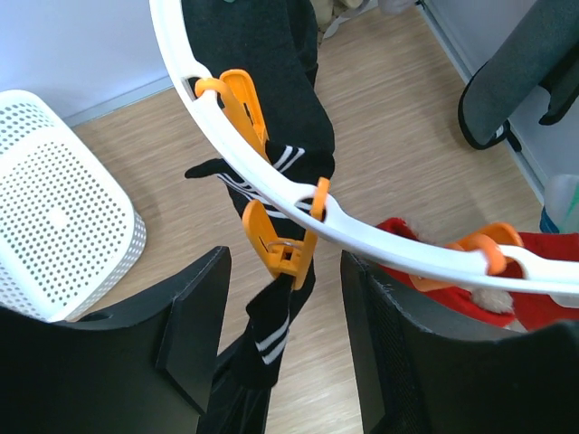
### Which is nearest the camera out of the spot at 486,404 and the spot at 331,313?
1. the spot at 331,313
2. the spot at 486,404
2

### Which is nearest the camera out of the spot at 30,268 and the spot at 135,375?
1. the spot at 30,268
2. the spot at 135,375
2

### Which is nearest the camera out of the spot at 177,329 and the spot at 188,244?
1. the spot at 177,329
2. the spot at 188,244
1

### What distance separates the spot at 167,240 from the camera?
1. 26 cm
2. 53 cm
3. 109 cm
2

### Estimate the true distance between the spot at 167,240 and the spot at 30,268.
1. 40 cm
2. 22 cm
2

